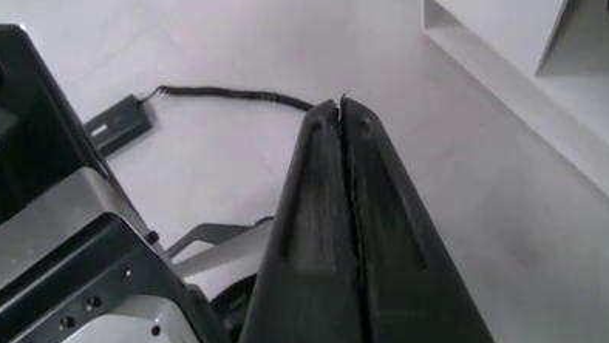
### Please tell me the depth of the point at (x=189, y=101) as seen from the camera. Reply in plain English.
From where the picture was taken, the point at (x=189, y=101) is about 1.23 meters away.

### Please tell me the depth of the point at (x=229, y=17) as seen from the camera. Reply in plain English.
From where the picture was taken, the point at (x=229, y=17) is about 1.24 meters away.

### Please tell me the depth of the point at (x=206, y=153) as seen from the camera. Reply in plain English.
From where the picture was taken, the point at (x=206, y=153) is about 1.19 meters away.

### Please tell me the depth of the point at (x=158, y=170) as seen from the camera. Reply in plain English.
From where the picture was taken, the point at (x=158, y=170) is about 1.21 meters away.

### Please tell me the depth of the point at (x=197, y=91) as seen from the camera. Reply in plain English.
From where the picture was taken, the point at (x=197, y=91) is about 1.22 meters away.

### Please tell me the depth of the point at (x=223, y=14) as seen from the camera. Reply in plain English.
From where the picture was taken, the point at (x=223, y=14) is about 1.25 meters away.

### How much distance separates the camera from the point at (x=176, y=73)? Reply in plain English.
Relative to the camera, the point at (x=176, y=73) sits at a depth of 1.25 meters.

